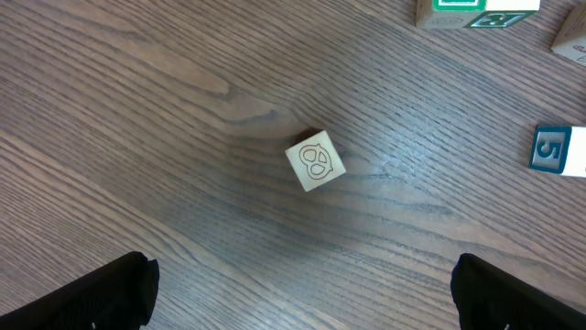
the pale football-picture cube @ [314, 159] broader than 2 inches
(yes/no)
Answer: no
